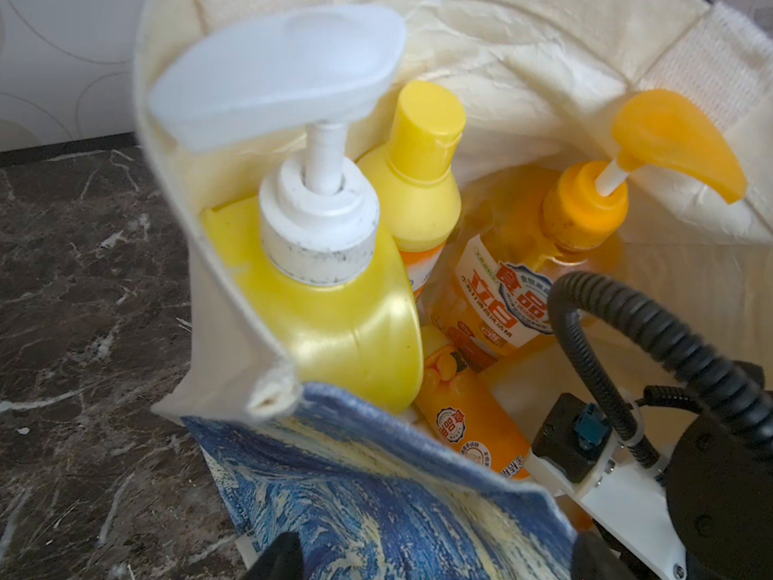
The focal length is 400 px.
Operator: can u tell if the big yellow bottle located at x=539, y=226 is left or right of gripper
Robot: right
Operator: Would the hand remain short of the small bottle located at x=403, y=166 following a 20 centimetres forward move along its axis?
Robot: no
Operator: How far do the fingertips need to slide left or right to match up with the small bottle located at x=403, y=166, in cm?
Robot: left 1.3 centimetres
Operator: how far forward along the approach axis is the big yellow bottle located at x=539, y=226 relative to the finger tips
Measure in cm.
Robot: 16.7 centimetres
